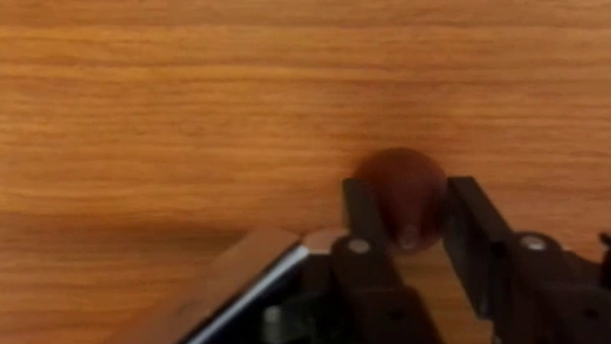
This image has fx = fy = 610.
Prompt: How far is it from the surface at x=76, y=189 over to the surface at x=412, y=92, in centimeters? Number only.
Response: 12

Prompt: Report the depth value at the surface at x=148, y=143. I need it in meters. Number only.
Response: 0.20

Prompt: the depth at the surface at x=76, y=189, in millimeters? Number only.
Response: 210

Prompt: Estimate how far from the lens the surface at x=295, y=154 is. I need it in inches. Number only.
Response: 8

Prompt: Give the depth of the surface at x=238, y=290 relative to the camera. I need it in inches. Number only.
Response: 4

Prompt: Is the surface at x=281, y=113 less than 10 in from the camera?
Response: Yes.

